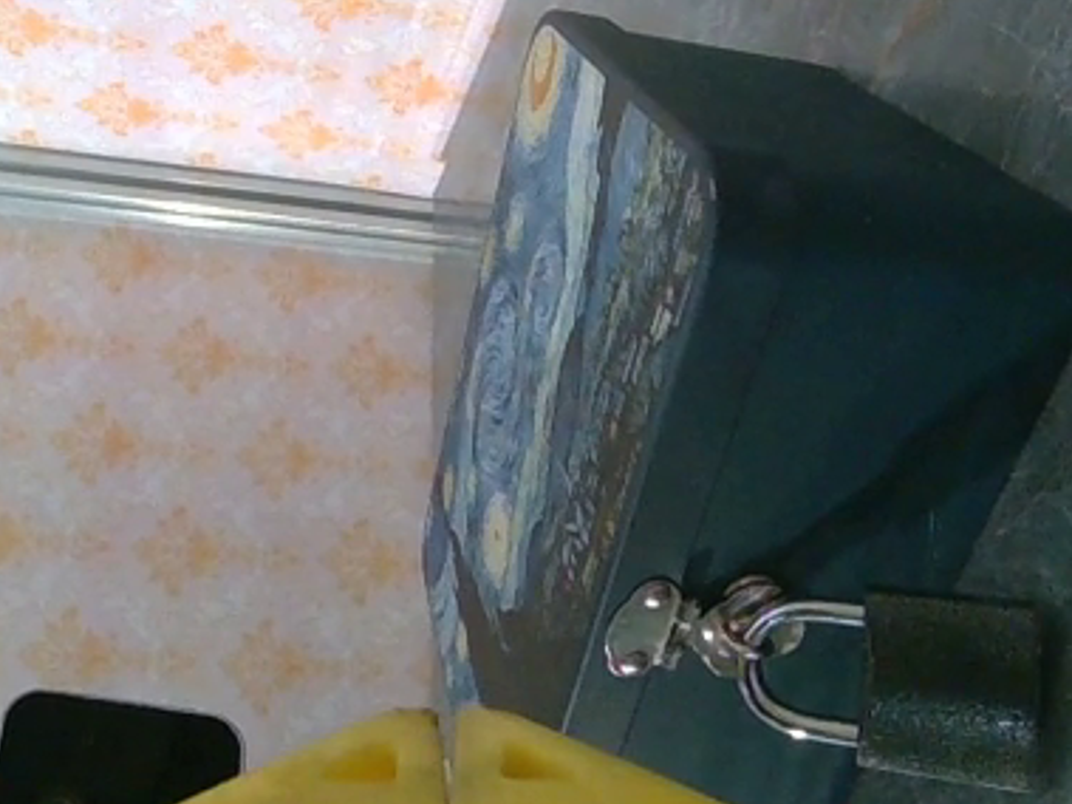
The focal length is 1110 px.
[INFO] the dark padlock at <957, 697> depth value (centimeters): 18.7
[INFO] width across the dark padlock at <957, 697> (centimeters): 3.1
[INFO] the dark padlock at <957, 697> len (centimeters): 5.0
